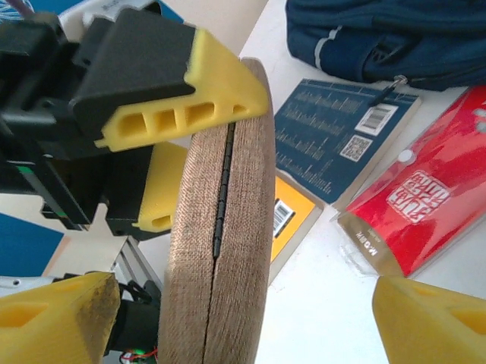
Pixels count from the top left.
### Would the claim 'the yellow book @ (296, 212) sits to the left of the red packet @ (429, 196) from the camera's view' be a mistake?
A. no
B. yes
A.

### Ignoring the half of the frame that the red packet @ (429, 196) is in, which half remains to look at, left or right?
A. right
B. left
B.

